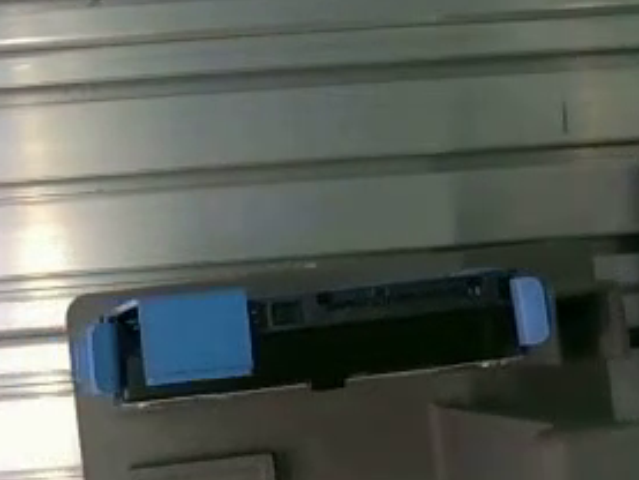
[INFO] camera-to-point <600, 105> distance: 41.2 centimetres
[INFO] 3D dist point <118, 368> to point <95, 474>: 16.3 centimetres
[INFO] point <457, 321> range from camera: 23.0 centimetres
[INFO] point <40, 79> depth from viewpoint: 37.9 centimetres
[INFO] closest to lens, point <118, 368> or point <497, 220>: point <118, 368>
